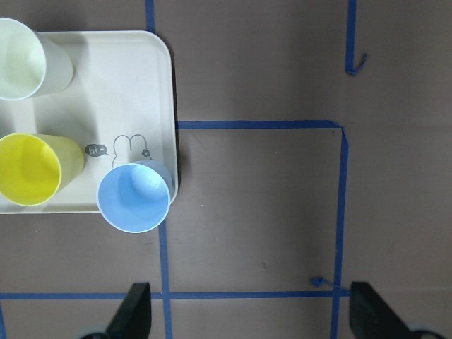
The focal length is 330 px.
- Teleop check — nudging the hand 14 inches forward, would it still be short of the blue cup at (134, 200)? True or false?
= False
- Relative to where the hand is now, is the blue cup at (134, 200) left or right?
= left
